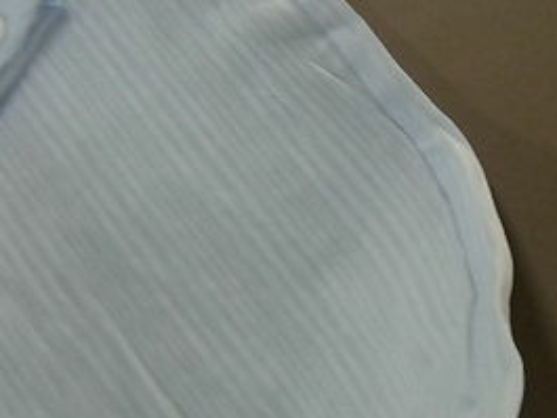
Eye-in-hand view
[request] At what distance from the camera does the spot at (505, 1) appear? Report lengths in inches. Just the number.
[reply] 12.5
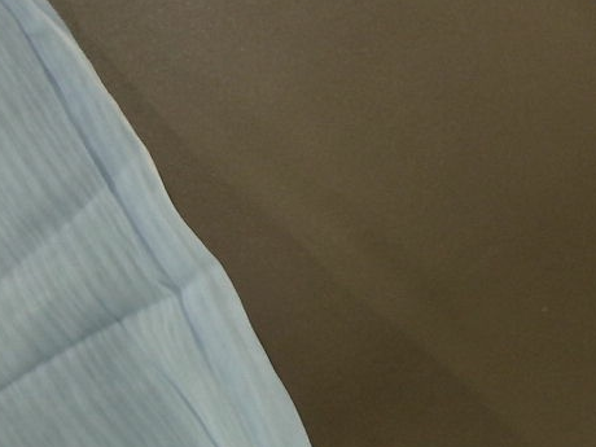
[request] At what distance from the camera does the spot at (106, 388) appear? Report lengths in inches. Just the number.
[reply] 7.6
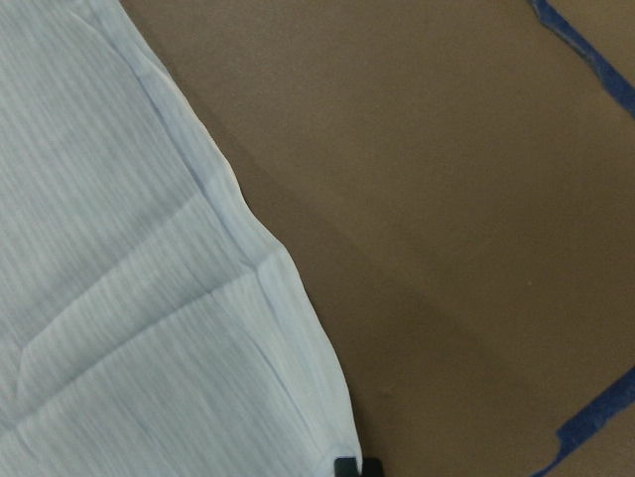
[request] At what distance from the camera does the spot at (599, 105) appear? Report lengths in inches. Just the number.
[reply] 8.1
